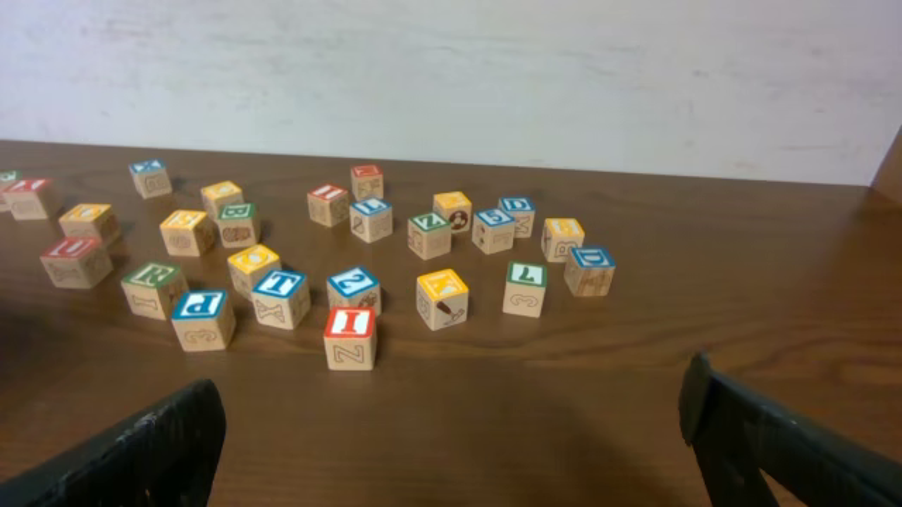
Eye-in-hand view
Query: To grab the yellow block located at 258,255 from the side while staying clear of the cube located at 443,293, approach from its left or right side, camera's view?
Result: left
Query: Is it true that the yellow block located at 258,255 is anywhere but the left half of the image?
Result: no
